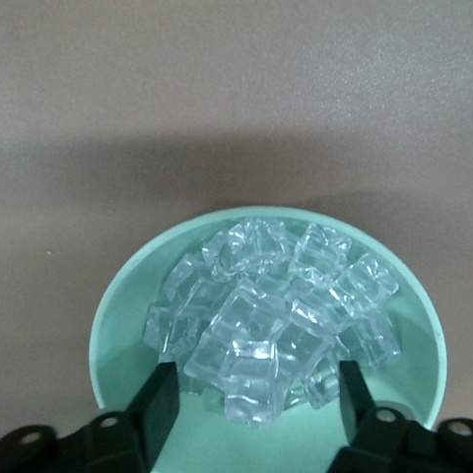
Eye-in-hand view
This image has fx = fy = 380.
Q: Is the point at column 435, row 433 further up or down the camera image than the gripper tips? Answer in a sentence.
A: The point at column 435, row 433 is further down in the camera image.
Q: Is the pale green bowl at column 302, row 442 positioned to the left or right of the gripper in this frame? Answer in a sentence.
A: Measured against the claw, the pale green bowl at column 302, row 442 lies right.
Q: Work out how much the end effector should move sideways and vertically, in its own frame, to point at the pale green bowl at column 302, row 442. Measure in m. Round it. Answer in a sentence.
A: The in-plane displacement from the gripper axis to the pale green bowl at column 302, row 442 amounts to 0.02 m right and 0.04 m down.
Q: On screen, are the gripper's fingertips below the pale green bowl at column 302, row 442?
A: No.
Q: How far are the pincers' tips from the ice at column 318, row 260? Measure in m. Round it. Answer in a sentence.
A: The ice at column 318, row 260 sits 0.06 m from the gripper's fingertips.
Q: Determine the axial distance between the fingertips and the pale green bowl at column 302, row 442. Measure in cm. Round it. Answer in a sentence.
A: Depth-wise, along the approach, the pale green bowl at column 302, row 442 lies in front of the fingers by 1 cm.
